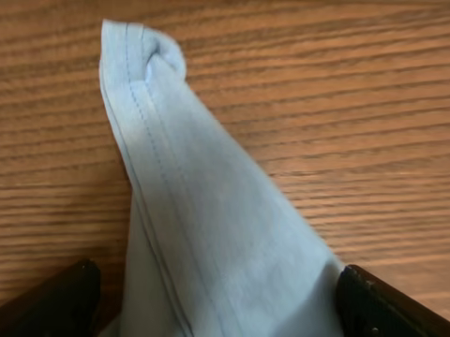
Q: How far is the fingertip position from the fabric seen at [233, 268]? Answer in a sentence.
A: The Euclidean distance from the gripper fingertips to the fabric is 1.3 centimeters.
